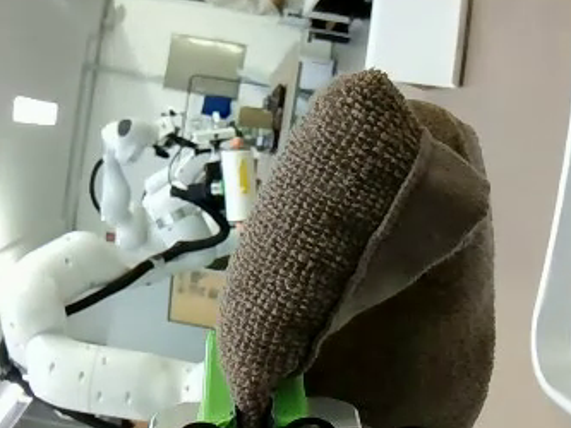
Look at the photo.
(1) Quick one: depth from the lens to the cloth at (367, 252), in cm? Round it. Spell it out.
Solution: Twelve centimetres.
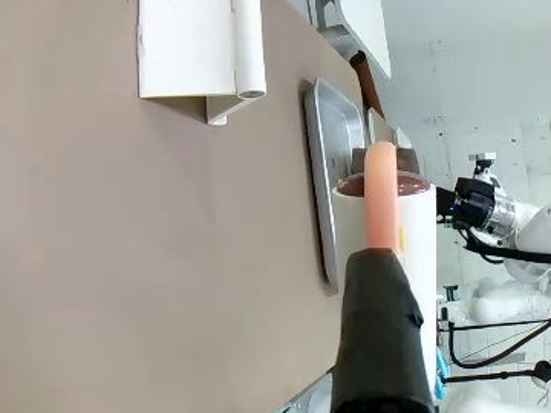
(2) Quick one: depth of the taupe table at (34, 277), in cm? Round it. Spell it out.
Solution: Thirty-four centimetres.
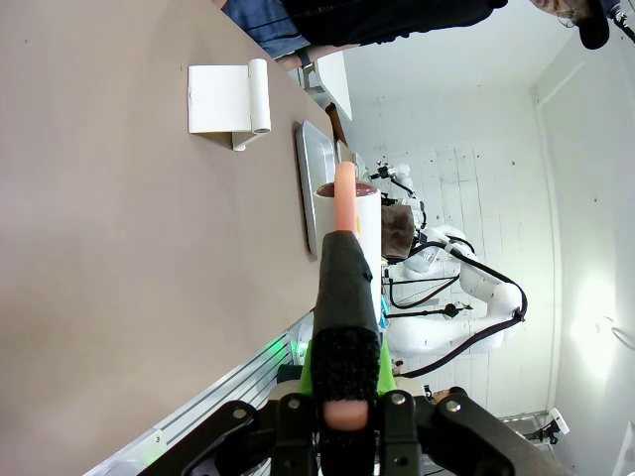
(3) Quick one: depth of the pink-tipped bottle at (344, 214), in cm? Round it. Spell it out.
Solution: Seventeen centimetres.
